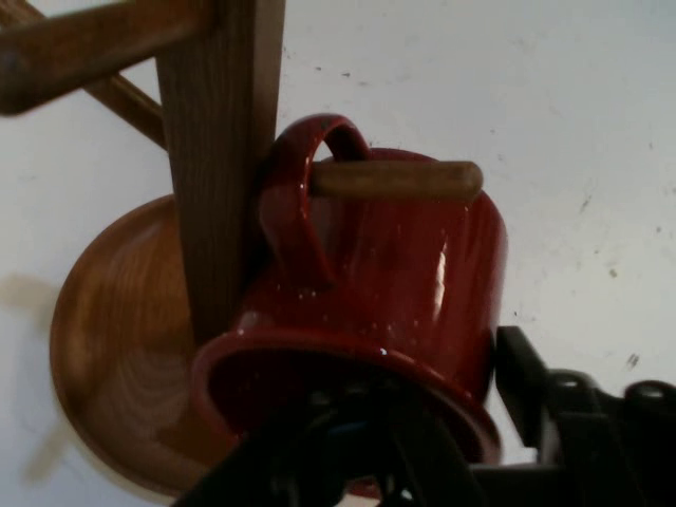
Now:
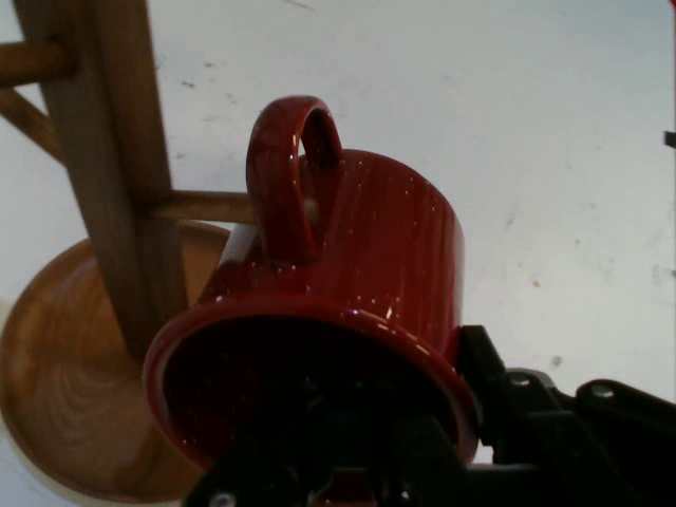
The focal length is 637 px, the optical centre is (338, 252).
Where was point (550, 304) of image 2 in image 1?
[627, 296]
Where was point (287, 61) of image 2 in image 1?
[350, 17]
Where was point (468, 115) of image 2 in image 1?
[542, 85]
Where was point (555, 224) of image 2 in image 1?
[633, 209]
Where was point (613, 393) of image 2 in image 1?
on the gripper
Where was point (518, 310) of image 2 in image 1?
[591, 300]
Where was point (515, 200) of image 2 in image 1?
[592, 180]
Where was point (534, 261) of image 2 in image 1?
[611, 248]
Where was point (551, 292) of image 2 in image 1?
[628, 282]
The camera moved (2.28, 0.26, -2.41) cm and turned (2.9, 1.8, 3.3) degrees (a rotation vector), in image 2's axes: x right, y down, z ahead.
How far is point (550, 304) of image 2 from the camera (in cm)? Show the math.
In image 1: (627, 296)
Lens distortion: small
Without the rotation = (627, 296) rotated by (-2.9, -1.8, -3.3) degrees = (607, 312)
Shift in x = 607 - 550 = 57 px
Pixels from centre = 607 - 338 = 269 px
Depth = (focal length * move right - pixels from centre * move ahead) / shift = (637 * 2.28 - 269 * (-2.41)) / 57 = (1452.36 - (-648.29)) / 57 = 2100.65 / 57 = 36.9 cm
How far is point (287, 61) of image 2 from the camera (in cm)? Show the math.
In image 1: (350, 17)
Lens distortion: small
Without the rotation = (350, 17) rotated by (-2.9, -1.8, -3.3) degrees = (318, 53)
Shift in x = 318 - 287 = 31 px
Pixels from centre = 318 - 338 = -20 px
Depth = (focal length * move right - pixels from centre * move ahead) / shift = (637 * 2.28 - (-20) * (-2.41)) / 31 = (1452.36 - 48.2) / 31 = 1404.16 / 31 = 45.3 cm
